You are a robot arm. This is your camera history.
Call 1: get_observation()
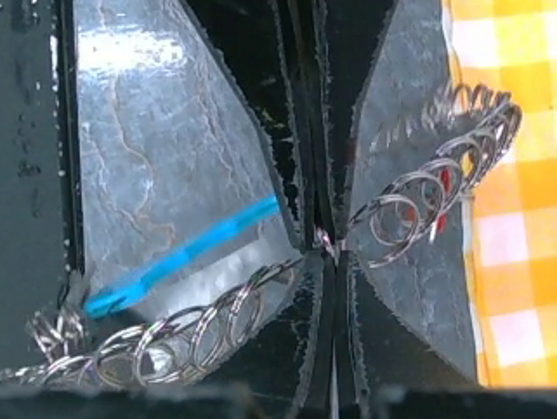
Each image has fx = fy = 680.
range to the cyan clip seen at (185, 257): 0.331 meters
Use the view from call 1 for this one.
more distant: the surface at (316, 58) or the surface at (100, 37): the surface at (100, 37)
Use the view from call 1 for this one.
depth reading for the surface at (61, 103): 0.328 meters
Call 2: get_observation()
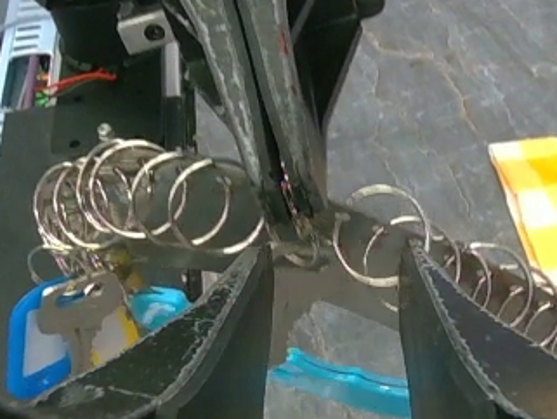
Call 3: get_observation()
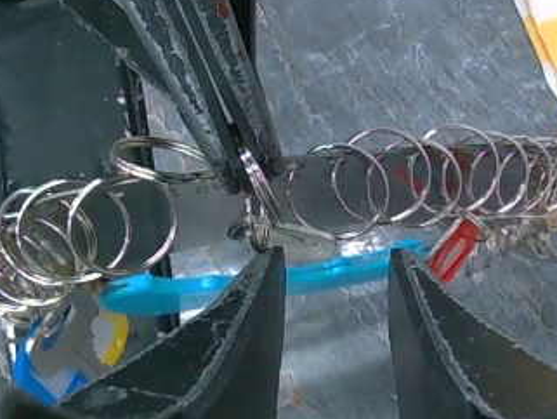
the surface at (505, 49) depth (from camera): 0.306 meters
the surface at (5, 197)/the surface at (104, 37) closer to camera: the surface at (104, 37)
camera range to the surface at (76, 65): 0.339 meters
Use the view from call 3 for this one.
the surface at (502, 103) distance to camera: 0.297 meters
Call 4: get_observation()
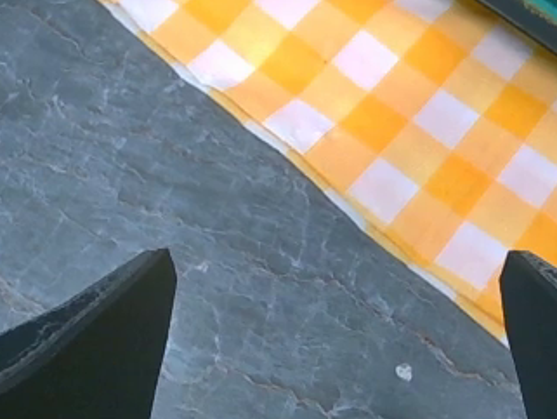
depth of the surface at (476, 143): 0.318 meters
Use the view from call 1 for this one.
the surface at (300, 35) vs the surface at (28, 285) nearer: the surface at (300, 35)
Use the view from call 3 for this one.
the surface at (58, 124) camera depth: 0.329 meters
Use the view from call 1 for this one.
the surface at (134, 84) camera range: 0.331 meters
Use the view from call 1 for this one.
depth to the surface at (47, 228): 0.326 meters
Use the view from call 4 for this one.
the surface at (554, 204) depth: 0.305 meters
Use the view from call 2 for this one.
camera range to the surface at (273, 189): 0.139 meters
